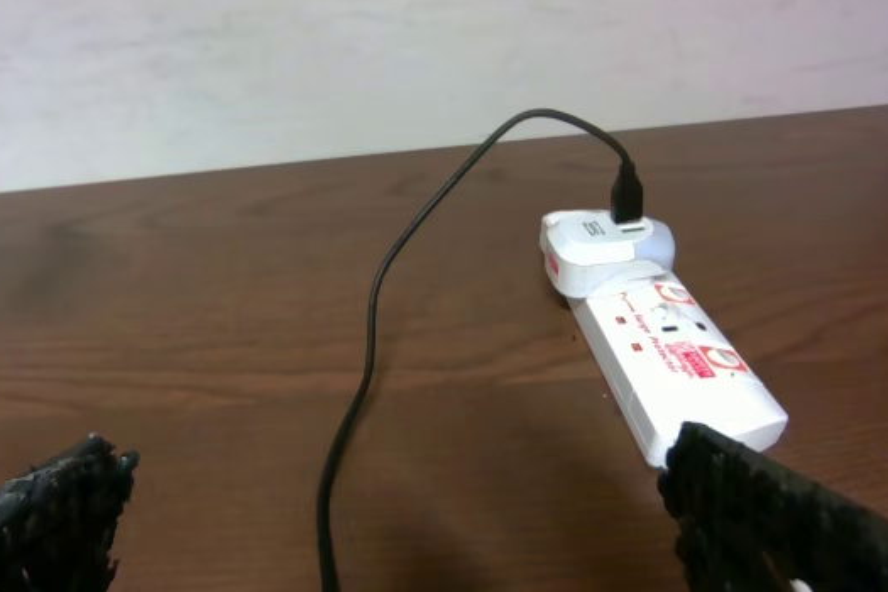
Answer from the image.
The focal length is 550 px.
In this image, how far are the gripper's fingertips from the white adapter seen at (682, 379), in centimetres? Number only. 22.6
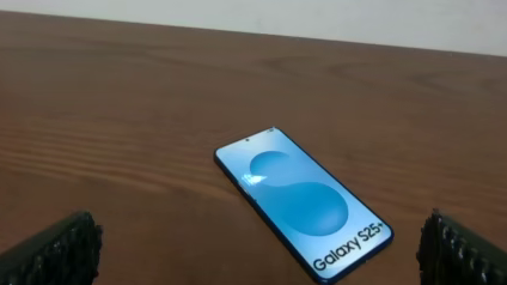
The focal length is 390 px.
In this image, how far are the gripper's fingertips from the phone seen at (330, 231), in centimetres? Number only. 20.8
